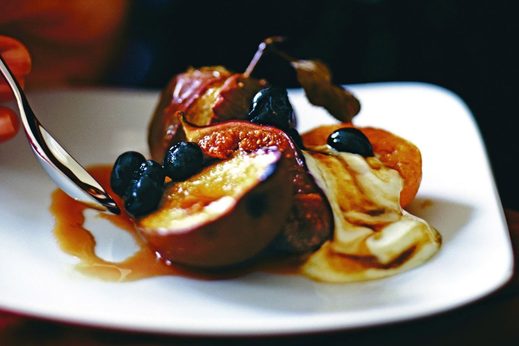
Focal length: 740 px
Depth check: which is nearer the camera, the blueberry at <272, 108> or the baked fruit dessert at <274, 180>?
baked fruit dessert
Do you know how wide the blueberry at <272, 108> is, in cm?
1.7
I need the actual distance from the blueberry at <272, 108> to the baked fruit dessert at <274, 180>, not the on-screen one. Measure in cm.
4.3
